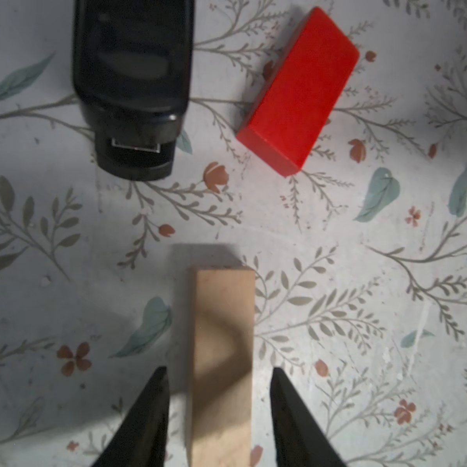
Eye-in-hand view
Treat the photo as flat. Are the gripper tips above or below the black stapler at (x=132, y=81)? below
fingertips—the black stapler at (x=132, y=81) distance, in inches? 3.6in
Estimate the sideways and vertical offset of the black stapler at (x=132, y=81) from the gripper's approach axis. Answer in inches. left: 0.8in, up: 3.5in
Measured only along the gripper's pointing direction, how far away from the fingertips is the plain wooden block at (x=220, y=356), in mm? 8mm
